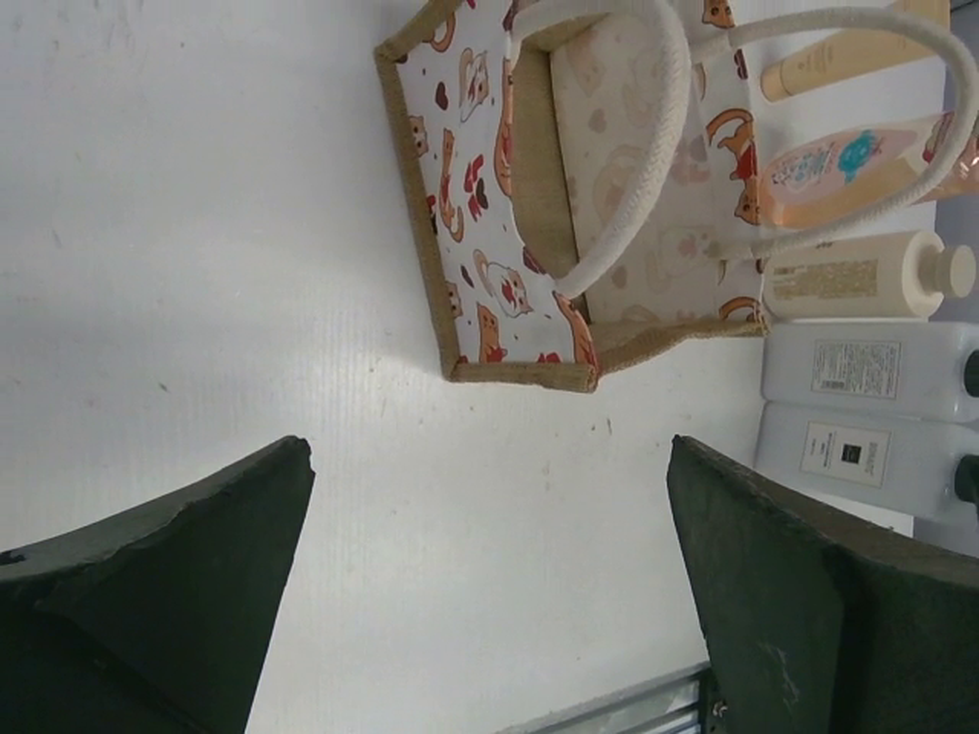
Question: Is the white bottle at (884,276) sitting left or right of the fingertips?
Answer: right

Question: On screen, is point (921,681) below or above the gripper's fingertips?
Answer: below

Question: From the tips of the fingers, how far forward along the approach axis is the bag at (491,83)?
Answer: 18.5 centimetres

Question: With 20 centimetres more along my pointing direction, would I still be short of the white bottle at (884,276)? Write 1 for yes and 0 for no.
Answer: 1

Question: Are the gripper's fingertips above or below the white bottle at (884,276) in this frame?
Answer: below

